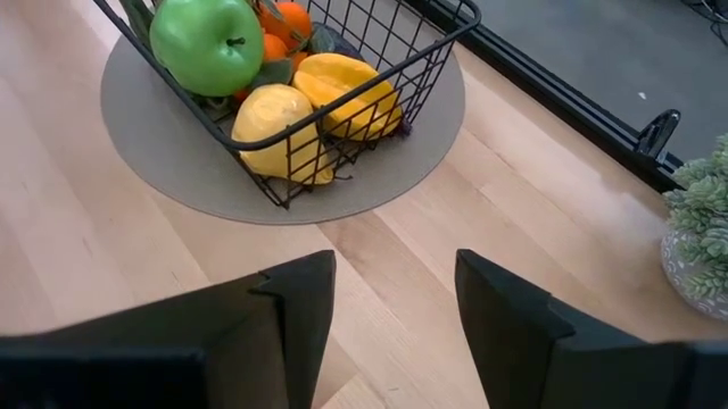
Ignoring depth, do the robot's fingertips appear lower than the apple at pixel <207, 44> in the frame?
yes
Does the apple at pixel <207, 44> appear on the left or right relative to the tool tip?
left
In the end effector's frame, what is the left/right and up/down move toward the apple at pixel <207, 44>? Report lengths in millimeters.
left: 125 millimeters, up: 70 millimeters
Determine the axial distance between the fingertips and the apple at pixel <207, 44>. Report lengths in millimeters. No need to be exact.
about 194 millimeters
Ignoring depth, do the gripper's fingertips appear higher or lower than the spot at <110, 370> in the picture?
higher
